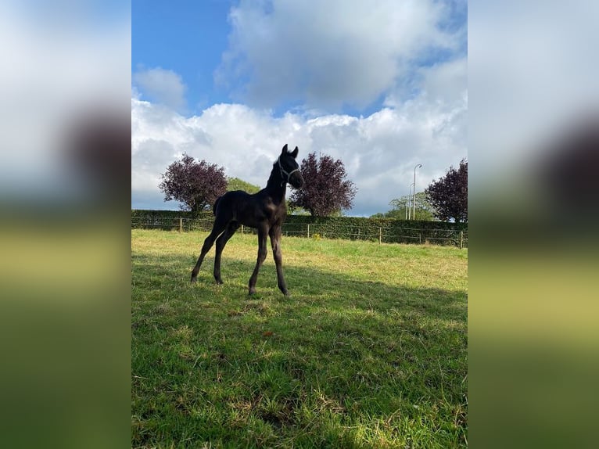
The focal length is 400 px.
Q: What's the span of the horse near (255,217) along its longest direction? Round it. Spell it out.
A: One hundred thirty-eight centimetres
Q: Please report the distance between the lens and the horse near (255,217). Round it. Spell it out.
A: Three hundred forty-eight centimetres
